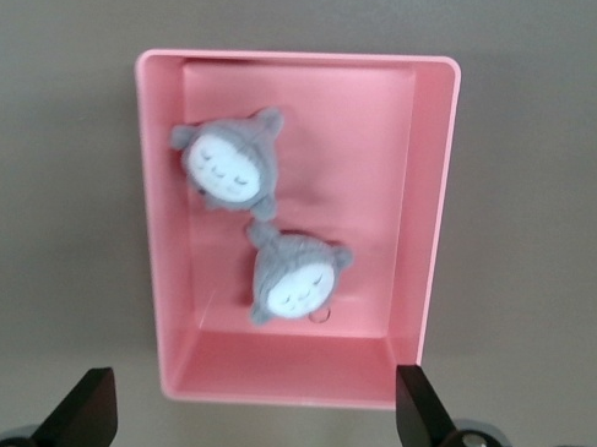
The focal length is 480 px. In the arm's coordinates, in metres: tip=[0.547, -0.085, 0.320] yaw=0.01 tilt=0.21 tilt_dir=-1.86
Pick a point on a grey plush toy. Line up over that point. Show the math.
Grey plush toy: at (228, 159)
Spot straight below the gripper: (292, 158)
Offset right in the picture ≈ -0.051 m
Offset up in the picture ≈ 0.018 m
Picture right, in the arm's axes = (cos(yaw), sin(yaw)) = (cos(0.01), sin(0.01)) = (1.000, 0.010)
Picture up, in the arm's axes = (-sin(yaw), cos(yaw)) = (-0.010, 1.000)
Move = offset right × picture right + offset up × picture up = -0.051 × (1.000, 0.010) + 0.018 × (-0.010, 1.000) = (-0.051, 0.017) m
Goal = tip + move = (0.547, -0.085) + (-0.051, 0.017) = (0.496, -0.068) m
Distance to move = √((-0.051)² + 0.017²) = 0.054 m
Already lined up (within 0.02 m)? 0.054 ≥ 0.02, so no
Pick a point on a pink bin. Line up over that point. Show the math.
Pink bin: at (364, 138)
Spot straight below the gripper: (292, 158)
Offset right in the picture ≈ 0.070 m
Offset up in the picture ≈ 0.020 m
Picture right, in the arm's axes = (cos(yaw), sin(yaw)) = (cos(0.01), sin(0.01)) = (1.000, 0.010)
Picture up, in the arm's axes = (-sin(yaw), cos(yaw)) = (-0.010, 1.000)
Move = offset right × picture right + offset up × picture up = 0.070 × (1.000, 0.010) + 0.020 × (-0.010, 1.000) = (0.070, 0.021) m
Goal = tip + move = (0.547, -0.085) + (0.070, 0.021) = (0.617, -0.064) m
Distance to move = √(0.070² + 0.021²) = 0.073 m
Already lined up (within 0.02 m)? 0.073 ≥ 0.02, so no
